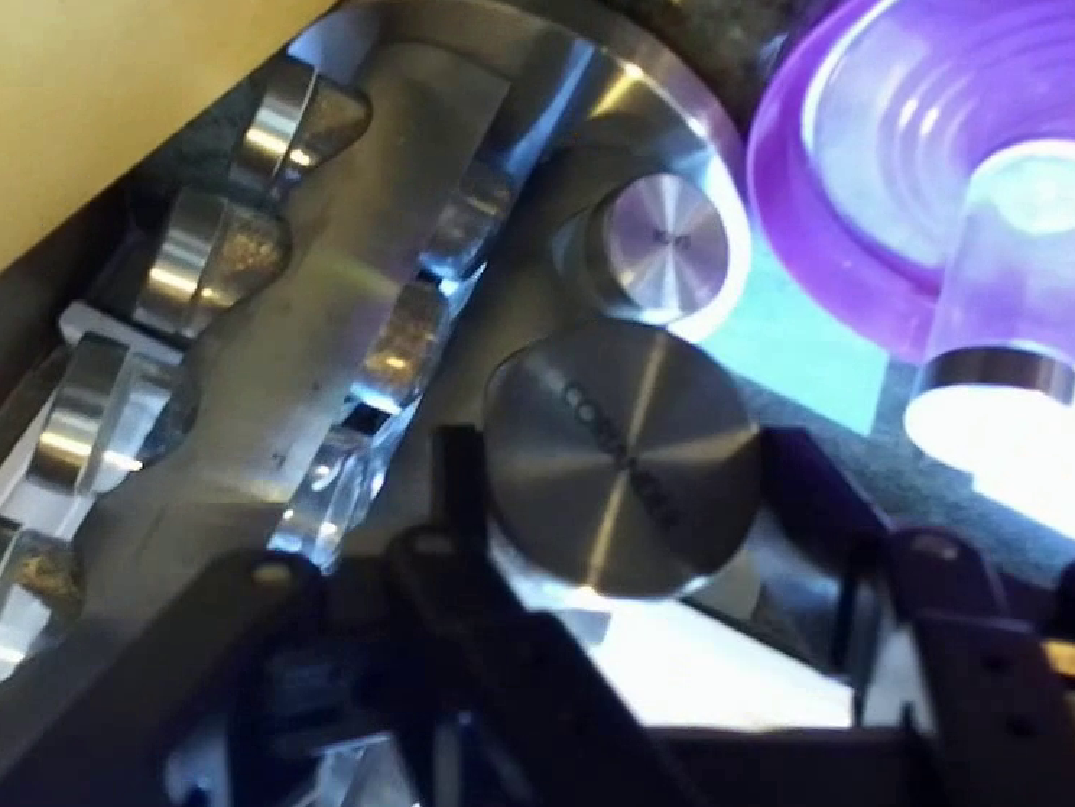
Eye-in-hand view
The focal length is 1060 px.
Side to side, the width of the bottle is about 4.0 cm.
